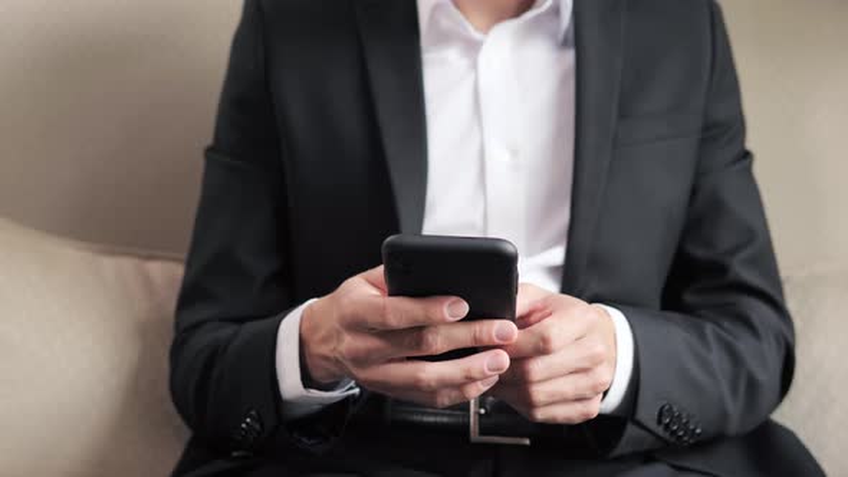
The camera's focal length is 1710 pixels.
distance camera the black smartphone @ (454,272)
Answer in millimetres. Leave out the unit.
883
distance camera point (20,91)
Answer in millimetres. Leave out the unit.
1230
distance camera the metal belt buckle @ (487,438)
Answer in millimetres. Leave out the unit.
1027
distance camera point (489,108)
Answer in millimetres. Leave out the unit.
1073
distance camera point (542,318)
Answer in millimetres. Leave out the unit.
957
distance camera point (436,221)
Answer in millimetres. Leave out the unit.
1072
